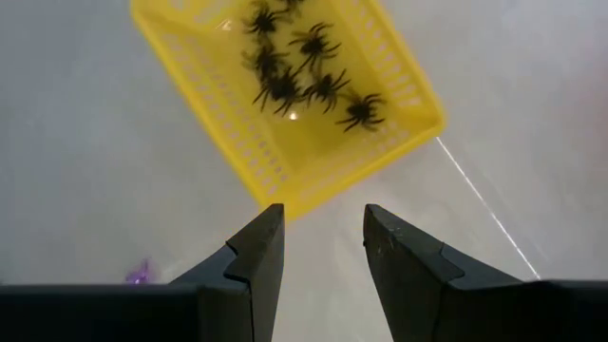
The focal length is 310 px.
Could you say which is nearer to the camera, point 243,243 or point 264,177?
point 243,243

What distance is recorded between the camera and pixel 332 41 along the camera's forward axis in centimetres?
20.6

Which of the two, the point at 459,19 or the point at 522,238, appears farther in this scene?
the point at 522,238

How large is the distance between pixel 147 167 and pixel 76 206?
0.266ft

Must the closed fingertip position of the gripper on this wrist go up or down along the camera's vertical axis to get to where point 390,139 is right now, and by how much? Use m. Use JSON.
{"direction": "up", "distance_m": 0.037}

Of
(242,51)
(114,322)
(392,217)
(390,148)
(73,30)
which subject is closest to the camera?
(114,322)

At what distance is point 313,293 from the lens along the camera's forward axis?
251mm

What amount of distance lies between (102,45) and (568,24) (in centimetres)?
32.2

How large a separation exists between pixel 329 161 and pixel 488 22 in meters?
0.136

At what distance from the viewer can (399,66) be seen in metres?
0.167

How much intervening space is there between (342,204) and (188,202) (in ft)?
0.406

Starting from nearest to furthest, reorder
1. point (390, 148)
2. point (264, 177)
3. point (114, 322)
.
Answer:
point (114, 322) < point (390, 148) < point (264, 177)

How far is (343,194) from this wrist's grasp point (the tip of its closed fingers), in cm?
12.3

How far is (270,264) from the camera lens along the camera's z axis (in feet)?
0.247

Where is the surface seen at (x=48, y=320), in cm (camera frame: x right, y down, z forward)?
(-2.8, 1.7, 3.4)

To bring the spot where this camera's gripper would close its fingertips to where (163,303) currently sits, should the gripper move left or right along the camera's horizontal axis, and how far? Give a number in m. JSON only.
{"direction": "left", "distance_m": 0.026}

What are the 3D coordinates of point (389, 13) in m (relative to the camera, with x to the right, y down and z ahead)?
(0.058, -0.102, 0.202)

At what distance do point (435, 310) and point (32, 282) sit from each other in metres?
0.372

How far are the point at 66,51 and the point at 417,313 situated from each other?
0.979 ft

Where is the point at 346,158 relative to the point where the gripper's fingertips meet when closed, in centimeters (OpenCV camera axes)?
(1.9, -2.6, 9.7)

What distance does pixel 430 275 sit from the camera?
0.212 ft

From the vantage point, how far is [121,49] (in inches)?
9.18

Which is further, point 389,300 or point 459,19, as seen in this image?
point 459,19

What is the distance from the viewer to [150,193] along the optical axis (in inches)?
9.98

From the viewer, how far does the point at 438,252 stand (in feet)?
0.234

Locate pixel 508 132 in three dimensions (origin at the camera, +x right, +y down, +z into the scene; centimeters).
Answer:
(13.9, -2.5, 20.6)

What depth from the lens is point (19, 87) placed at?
0.252 m
